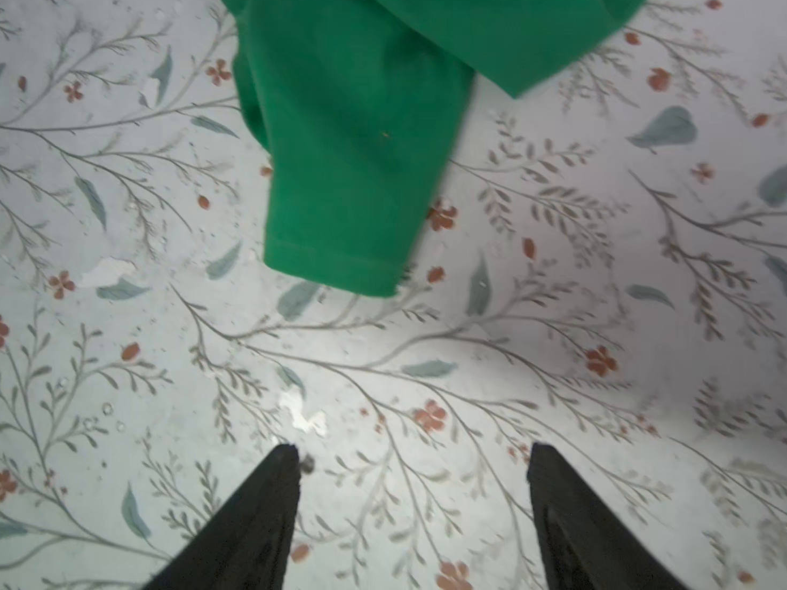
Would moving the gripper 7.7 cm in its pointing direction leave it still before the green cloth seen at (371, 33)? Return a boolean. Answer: true
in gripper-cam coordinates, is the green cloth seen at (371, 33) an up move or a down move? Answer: up
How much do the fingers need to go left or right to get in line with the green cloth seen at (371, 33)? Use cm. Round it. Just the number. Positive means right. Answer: -2
